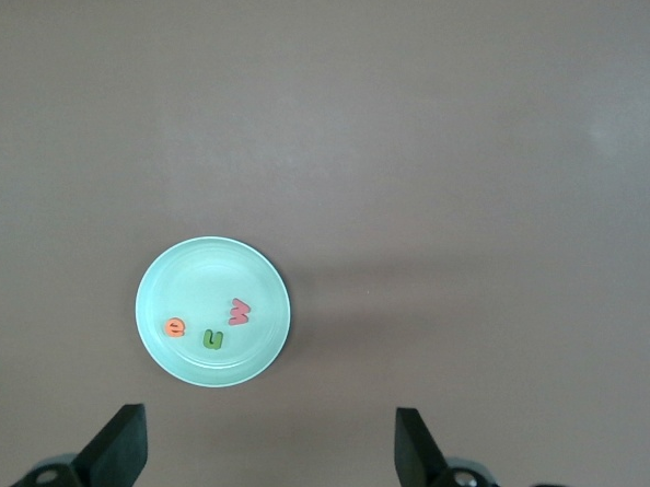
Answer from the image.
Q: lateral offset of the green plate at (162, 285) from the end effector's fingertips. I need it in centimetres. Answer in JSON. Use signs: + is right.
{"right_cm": -17.0}
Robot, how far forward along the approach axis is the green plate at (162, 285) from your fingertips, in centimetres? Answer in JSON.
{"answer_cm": 39.5}
